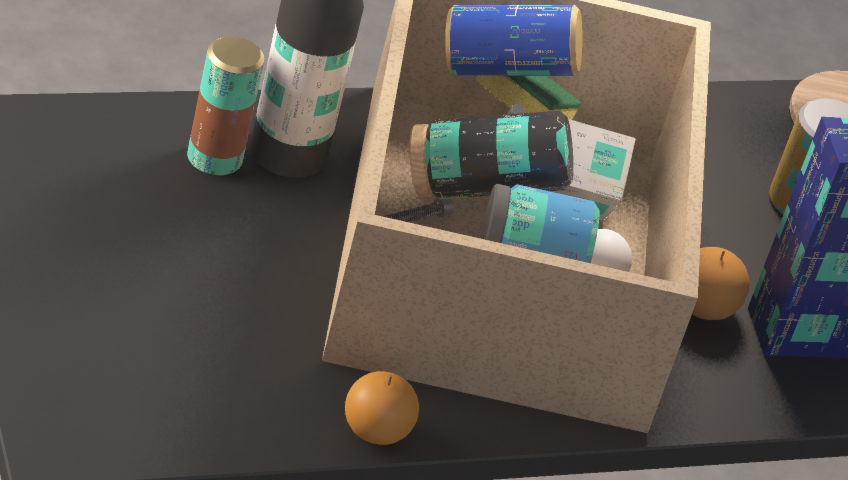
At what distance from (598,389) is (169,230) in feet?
1.398

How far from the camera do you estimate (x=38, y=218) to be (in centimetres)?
263.1

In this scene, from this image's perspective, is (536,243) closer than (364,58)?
Yes

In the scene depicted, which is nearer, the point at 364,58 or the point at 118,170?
the point at 118,170

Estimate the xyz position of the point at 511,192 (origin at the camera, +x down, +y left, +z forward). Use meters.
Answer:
(-0.043, -0.078, 2.579)

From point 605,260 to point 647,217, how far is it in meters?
0.146

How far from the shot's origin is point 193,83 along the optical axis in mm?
3951

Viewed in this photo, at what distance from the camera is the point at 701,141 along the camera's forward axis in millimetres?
2636

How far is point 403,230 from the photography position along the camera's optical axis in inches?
96.92

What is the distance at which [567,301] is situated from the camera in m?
2.493

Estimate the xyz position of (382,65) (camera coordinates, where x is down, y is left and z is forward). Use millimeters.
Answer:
(-166, 40, 2744)

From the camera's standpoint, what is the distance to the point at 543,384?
8.401ft

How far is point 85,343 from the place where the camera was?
252.6 centimetres

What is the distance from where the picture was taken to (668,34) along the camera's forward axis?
2.774 metres

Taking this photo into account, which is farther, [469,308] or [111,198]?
[111,198]

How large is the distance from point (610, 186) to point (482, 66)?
0.549 ft

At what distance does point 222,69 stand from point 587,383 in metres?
0.442
